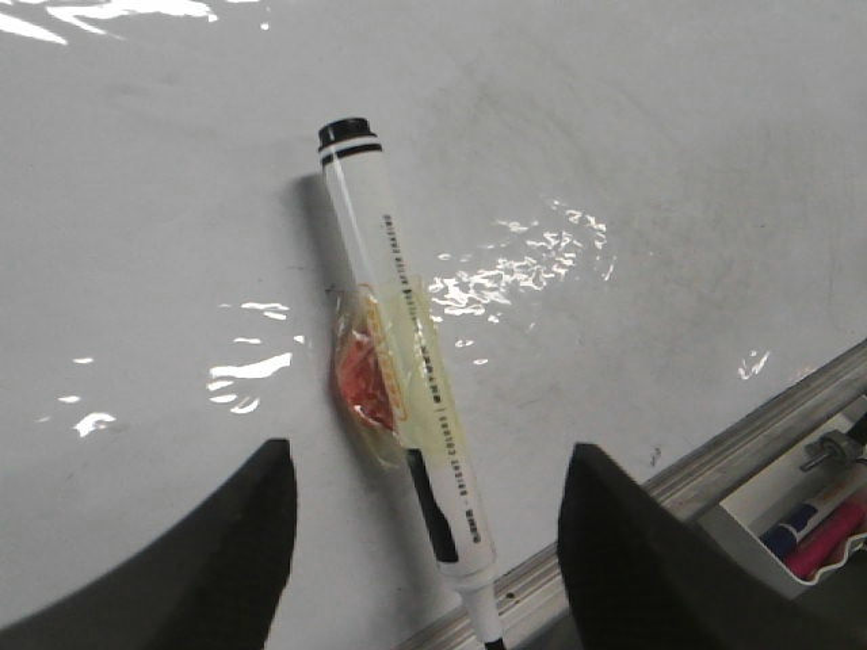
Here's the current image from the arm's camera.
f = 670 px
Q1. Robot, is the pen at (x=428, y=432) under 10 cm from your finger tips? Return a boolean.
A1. True

